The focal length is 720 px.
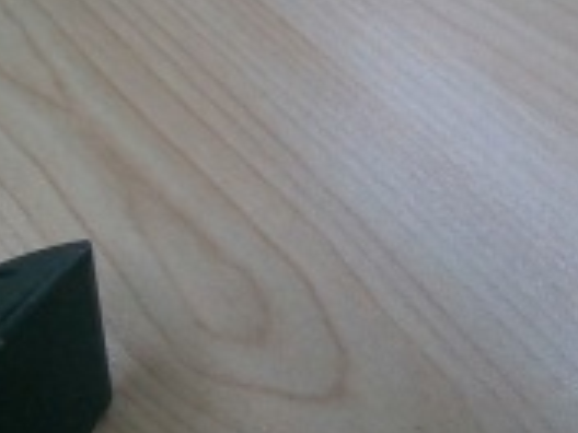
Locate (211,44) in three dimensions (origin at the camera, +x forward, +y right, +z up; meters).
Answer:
(0.168, -0.017, 0.040)

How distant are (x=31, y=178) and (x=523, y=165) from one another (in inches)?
4.03

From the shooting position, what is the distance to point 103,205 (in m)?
0.151

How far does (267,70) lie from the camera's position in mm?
163

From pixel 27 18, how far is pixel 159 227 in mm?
68

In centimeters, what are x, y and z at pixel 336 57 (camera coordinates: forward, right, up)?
(16.3, 1.1, 3.6)

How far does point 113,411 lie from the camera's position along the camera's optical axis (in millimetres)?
129

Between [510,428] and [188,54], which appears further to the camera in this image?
[188,54]

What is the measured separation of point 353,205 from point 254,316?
0.030 m

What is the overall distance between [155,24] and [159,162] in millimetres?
39

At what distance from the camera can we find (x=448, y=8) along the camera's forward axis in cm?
16.7

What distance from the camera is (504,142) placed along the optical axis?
148mm

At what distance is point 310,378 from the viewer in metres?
0.129

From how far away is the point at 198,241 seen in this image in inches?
5.69

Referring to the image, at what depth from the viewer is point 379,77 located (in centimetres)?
15.9

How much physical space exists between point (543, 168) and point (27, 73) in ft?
0.381

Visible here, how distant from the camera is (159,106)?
0.161 m

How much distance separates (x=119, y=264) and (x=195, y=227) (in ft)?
0.052

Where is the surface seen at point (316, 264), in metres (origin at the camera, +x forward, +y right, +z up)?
(0.140, 0.006, -0.009)
